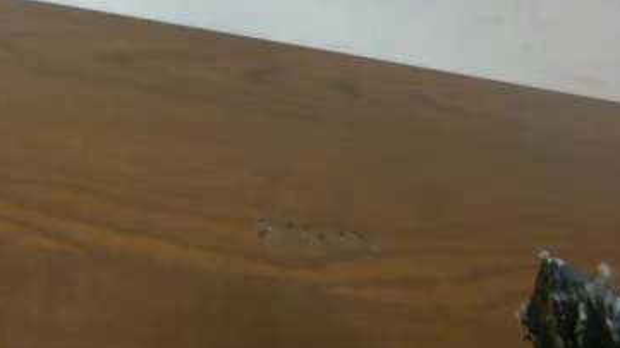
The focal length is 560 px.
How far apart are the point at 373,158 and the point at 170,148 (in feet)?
0.518

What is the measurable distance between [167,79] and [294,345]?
0.904 feet

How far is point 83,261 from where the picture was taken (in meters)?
0.299

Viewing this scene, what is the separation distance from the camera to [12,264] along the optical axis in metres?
0.285

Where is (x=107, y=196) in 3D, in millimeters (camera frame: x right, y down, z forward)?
(-129, 14, 343)

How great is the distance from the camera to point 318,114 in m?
0.482

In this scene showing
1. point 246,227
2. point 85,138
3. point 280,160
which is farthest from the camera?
point 280,160

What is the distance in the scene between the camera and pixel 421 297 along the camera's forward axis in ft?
1.118

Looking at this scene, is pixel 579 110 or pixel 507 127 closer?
pixel 507 127

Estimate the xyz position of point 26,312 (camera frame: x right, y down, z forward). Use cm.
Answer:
(-14.0, 6.9, 26.6)

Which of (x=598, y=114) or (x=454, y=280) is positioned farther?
(x=598, y=114)

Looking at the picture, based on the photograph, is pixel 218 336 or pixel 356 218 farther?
pixel 356 218

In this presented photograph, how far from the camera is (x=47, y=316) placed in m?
0.267

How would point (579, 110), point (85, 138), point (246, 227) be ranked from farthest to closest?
1. point (579, 110)
2. point (85, 138)
3. point (246, 227)

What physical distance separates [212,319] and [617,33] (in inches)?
20.39

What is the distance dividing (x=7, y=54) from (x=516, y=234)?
0.431 meters

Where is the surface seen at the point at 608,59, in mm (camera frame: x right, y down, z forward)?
(307, -121, 609)

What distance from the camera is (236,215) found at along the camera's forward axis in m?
0.359

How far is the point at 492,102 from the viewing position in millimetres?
580

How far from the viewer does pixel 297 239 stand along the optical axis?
35.5cm

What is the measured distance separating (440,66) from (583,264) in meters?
0.271

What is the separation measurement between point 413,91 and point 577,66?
188mm

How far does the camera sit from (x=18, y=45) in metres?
0.466
